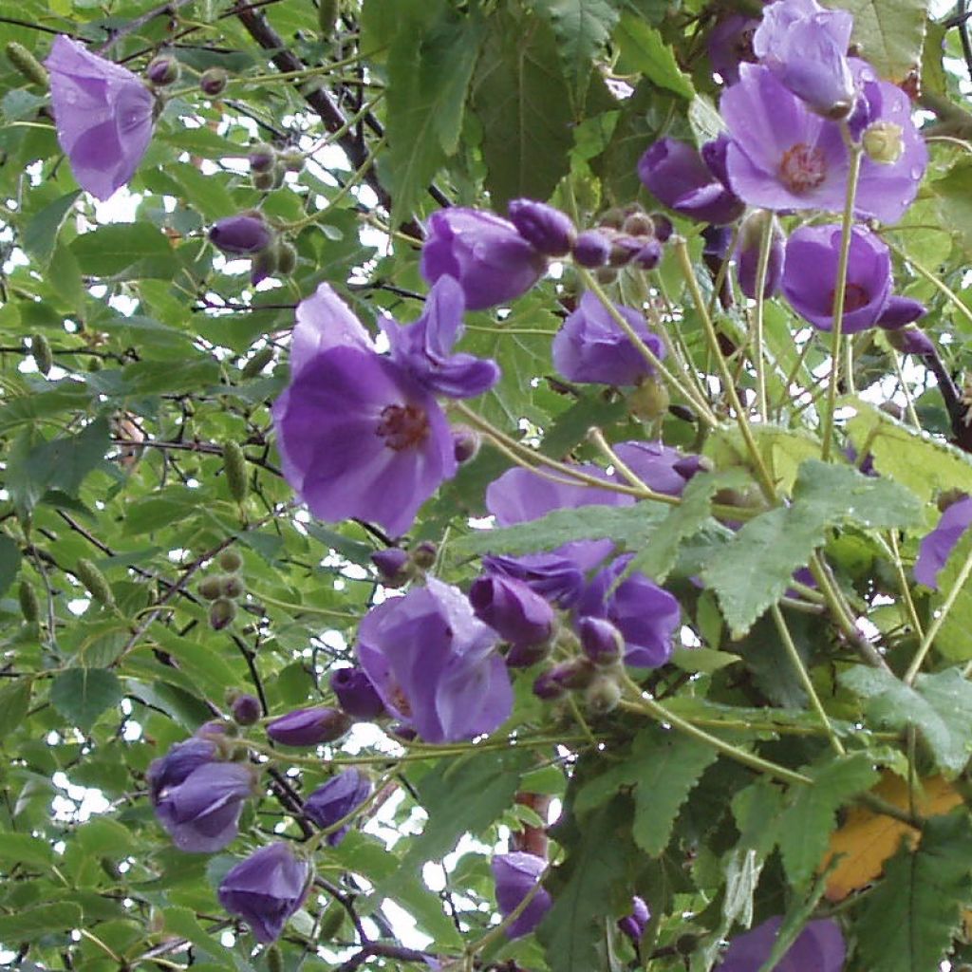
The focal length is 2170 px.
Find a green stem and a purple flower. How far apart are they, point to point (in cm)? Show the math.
Green stem: pixel (841, 297), depth ≈ 63.4 cm
Purple flower: pixel (357, 423), depth ≈ 63.5 cm
Difference in the image plane ≈ 14.6 cm
Depth difference = 63.5 - 63.4 = 0.1 cm
Straight-line distance = √(difference in the image plane² + depth difference²) = √(14.6² + 0.1²) = 14.6 cm
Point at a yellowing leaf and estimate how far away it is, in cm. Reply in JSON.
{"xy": [881, 832], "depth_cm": 67.0}
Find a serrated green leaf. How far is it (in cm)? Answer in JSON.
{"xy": [819, 813], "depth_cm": 58.8}
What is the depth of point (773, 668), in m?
0.69
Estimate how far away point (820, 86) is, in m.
0.64
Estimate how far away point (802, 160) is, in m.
0.69
